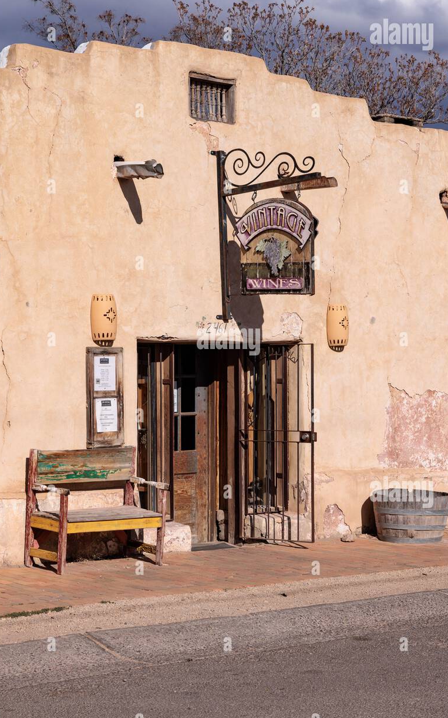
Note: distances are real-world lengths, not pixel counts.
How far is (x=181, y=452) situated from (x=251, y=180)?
9.97ft

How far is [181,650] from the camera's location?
6.69 meters

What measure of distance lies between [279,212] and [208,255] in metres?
0.88

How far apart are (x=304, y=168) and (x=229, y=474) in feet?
11.6

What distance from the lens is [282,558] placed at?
1021 centimetres

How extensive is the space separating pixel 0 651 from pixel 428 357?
7524 millimetres

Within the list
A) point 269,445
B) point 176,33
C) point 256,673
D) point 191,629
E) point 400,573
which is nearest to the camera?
point 256,673

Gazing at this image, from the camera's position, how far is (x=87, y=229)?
9892 millimetres

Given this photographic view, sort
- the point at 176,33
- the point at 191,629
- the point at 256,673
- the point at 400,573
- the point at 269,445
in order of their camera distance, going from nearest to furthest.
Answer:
the point at 256,673 < the point at 191,629 < the point at 400,573 < the point at 269,445 < the point at 176,33

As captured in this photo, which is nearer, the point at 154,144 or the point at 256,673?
the point at 256,673

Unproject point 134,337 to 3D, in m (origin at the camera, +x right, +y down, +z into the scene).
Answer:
(-0.90, -0.22, 10.21)

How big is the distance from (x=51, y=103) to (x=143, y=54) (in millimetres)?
1234

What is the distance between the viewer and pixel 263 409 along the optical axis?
1149cm

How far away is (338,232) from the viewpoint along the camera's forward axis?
1183 cm

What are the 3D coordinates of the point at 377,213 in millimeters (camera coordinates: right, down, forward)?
(1834, -1746, 12147)

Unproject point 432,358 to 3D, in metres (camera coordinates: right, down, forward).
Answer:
(2.60, -0.01, 12.65)

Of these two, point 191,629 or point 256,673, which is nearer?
point 256,673

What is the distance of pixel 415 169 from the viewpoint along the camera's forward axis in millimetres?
12540

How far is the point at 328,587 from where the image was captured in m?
8.85

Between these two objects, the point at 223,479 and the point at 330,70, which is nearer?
the point at 223,479

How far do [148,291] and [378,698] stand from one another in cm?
560

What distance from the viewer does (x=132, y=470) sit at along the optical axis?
32.6 feet

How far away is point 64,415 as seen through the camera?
31.9 feet
